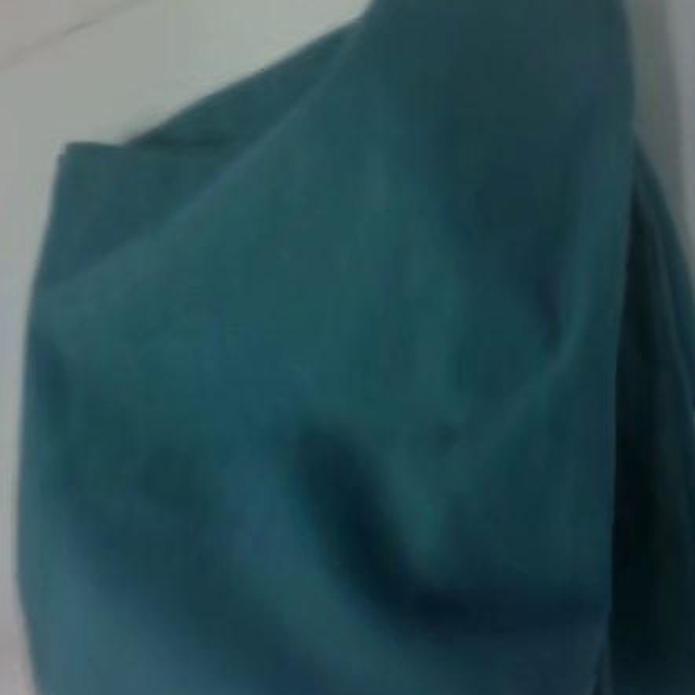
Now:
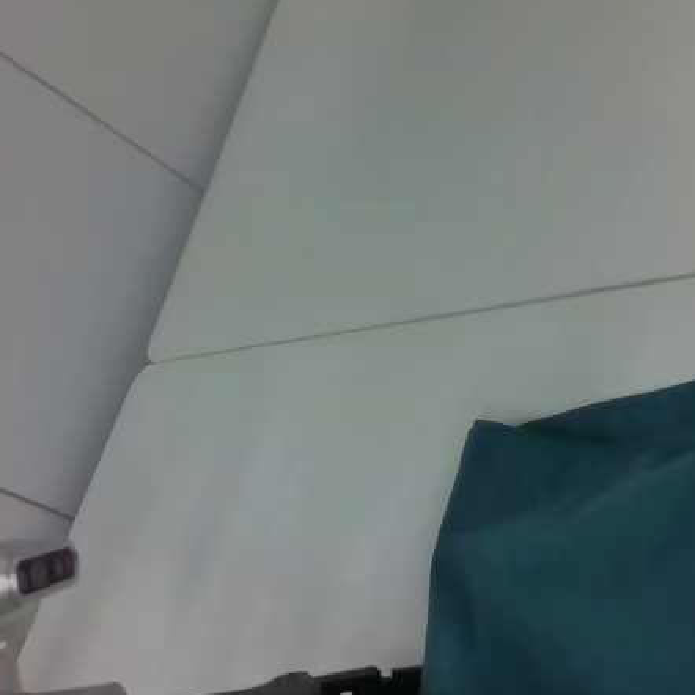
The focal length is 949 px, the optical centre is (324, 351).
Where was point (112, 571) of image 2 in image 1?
out of view
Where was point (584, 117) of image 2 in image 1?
out of view
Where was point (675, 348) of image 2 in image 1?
[277, 6]
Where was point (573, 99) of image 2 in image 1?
out of view
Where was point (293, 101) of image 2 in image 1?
out of view
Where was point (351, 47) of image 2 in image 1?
out of view
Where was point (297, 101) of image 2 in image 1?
out of view
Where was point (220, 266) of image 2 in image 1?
out of view
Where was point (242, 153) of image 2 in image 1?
out of view
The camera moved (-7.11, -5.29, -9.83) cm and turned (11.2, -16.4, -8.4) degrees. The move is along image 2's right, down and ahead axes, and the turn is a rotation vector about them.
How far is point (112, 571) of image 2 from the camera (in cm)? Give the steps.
Same point in image 1: out of view, so can't triangulate
Depth by eye ~ 82.5 cm
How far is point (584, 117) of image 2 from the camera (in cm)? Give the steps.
Same point in image 1: out of view, so can't triangulate
Depth by eye ~ 62.1 cm
